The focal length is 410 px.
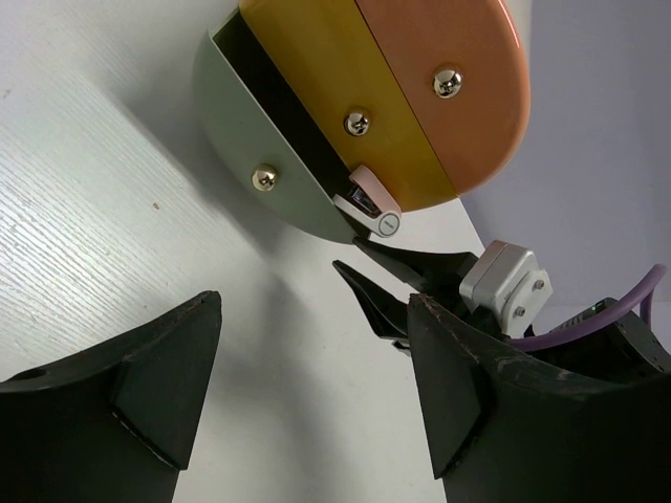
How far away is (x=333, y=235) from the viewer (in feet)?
1.248

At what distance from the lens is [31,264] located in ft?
0.844

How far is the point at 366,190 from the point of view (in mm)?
352

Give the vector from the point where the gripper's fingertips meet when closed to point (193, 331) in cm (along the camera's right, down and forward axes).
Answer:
(-3.4, 0.5, -3.0)

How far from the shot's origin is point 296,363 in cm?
42.5

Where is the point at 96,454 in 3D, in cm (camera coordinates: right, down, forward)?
(-4.0, 3.5, 7.1)

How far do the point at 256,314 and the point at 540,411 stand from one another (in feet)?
1.155

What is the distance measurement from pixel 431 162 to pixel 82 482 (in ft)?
1.037

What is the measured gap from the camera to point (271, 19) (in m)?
0.280

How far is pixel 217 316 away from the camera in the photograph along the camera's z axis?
154mm

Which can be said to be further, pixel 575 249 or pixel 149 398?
pixel 575 249

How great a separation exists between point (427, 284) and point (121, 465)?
271mm

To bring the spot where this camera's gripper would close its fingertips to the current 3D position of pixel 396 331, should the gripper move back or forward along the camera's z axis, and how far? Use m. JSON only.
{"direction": "forward", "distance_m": 0.171}

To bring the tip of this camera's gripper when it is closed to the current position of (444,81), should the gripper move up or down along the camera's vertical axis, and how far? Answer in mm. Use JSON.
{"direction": "up", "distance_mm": 133}

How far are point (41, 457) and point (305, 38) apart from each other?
0.945 feet

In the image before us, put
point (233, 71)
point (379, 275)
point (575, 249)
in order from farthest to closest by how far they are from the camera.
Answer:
1. point (575, 249)
2. point (379, 275)
3. point (233, 71)

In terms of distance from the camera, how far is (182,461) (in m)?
0.113

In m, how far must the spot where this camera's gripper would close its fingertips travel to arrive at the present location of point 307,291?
0.305

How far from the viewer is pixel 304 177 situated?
0.335 metres

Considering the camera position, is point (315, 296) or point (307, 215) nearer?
point (307, 215)

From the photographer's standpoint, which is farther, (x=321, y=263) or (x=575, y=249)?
(x=575, y=249)

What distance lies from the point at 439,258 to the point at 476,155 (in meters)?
0.086

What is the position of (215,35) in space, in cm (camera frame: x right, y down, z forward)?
(-7.4, -14.5, 26.9)

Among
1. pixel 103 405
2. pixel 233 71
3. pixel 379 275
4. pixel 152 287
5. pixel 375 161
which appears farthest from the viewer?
pixel 379 275

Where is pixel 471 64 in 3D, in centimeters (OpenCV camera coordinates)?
(9.4, -12.4, 26.6)

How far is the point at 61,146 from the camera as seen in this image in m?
0.278

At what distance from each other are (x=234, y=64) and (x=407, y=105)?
0.126 metres
